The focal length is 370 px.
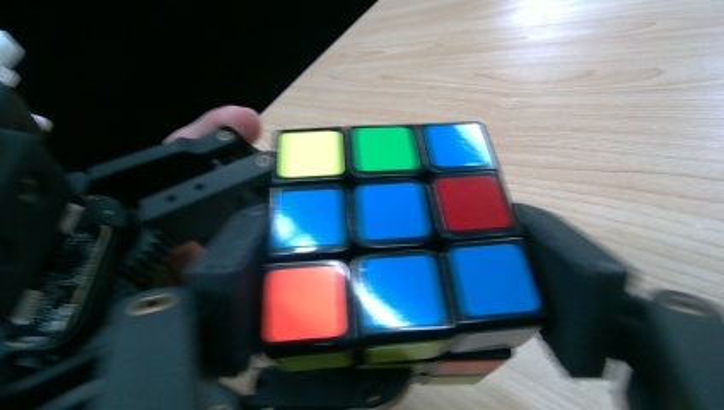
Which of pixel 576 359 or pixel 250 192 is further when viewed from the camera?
pixel 250 192

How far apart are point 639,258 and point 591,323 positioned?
0.499 ft

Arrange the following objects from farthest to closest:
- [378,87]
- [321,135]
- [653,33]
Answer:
[378,87] → [653,33] → [321,135]

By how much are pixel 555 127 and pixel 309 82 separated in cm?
34.5

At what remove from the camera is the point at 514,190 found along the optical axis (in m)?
0.243

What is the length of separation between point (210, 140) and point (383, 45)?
1.331 ft

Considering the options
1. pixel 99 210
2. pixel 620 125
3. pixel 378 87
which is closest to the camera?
pixel 99 210

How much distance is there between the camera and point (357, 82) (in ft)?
1.469

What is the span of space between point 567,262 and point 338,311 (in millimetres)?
44

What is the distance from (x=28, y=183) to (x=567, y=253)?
0.416 feet

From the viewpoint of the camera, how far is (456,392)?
17.9cm

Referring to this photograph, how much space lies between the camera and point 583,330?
6.7 centimetres

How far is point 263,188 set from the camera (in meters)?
0.131

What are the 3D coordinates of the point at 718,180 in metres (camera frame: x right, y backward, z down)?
(0.185, -0.191, -0.013)

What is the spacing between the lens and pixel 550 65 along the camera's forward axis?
311 millimetres

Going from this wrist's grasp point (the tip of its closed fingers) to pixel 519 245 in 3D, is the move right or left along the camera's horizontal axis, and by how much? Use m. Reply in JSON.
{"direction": "right", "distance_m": 0.026}

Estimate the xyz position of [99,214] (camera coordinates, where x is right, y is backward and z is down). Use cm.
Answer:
(-8.3, -11.7, 0.3)

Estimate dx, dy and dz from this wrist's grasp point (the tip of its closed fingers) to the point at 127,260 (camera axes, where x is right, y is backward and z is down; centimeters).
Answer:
(-8.4, -0.6, 1.1)

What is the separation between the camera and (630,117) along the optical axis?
241 mm

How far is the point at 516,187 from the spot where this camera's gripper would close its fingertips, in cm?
16.3

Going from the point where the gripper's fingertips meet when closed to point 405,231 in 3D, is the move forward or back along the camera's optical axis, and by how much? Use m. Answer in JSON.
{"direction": "back", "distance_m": 0.030}

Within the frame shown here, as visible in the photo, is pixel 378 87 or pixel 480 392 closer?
pixel 480 392

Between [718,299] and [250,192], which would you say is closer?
[250,192]

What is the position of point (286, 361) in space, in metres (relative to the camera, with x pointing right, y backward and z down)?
(-0.015, -0.072, 0.030)

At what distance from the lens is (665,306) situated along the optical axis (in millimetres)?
60

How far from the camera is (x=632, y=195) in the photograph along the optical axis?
206 mm

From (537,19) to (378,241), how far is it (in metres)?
0.386
